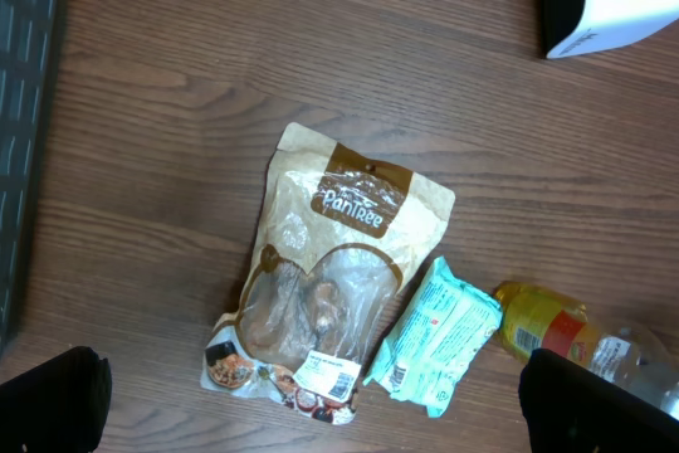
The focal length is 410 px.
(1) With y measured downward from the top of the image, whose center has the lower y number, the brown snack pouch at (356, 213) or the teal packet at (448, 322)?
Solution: the brown snack pouch
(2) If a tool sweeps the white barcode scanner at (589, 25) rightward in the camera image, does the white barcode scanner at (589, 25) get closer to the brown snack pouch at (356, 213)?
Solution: no
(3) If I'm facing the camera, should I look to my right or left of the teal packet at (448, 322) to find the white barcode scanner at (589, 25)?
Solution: left
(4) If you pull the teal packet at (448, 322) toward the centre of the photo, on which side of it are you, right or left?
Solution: left
